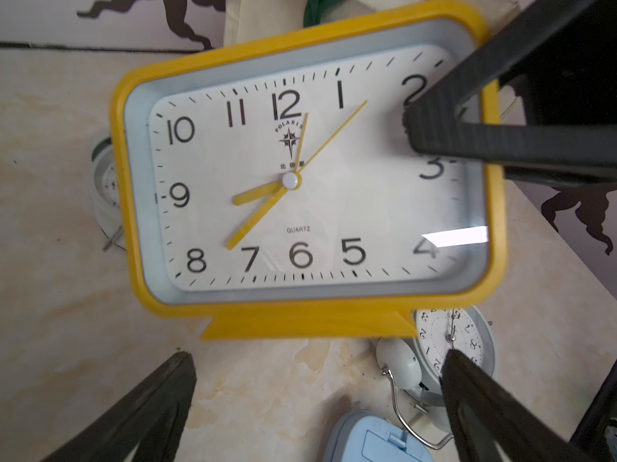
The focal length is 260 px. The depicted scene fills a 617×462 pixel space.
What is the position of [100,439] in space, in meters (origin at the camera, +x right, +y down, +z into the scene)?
(-0.050, 0.047, 0.065)

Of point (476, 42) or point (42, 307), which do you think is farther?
point (42, 307)

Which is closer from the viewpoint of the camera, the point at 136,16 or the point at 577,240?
the point at 136,16

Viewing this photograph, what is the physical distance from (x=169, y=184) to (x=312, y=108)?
7.6cm

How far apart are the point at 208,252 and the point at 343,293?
0.066 m

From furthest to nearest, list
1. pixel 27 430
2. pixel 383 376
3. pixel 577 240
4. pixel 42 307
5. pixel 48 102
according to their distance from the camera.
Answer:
pixel 577 240 → pixel 48 102 → pixel 383 376 → pixel 42 307 → pixel 27 430

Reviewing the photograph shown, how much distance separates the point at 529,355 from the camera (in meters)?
0.354

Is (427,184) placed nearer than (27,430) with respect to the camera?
Yes

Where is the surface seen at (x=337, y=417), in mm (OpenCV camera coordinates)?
(28, 168, 254)

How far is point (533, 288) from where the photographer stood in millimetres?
420

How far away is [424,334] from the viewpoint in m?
0.274

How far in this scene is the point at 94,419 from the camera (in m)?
0.207

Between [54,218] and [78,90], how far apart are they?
18.5cm

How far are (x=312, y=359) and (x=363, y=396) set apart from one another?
0.206 feet

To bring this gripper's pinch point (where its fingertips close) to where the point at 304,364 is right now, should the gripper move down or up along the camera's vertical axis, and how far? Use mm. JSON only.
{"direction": "down", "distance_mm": 80}

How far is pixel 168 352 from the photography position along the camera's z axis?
0.784 ft

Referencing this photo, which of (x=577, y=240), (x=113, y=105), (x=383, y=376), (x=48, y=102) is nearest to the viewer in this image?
(x=113, y=105)

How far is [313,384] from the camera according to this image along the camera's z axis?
26.1 centimetres

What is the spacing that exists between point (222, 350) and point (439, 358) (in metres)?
0.217

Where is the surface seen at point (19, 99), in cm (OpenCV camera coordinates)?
(-34.3, -14.6, 30.8)

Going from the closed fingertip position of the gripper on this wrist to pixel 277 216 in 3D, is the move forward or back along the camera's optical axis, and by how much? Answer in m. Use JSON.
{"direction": "forward", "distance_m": 0.023}

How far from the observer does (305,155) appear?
0.115 metres

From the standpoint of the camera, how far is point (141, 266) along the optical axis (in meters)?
0.121

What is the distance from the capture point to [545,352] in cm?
36.5

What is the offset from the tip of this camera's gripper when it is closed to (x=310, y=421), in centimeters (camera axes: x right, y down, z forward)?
(0.0, 11.9, 15.0)

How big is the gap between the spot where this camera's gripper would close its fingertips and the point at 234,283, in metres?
0.052

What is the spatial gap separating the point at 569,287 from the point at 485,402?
22.30 inches
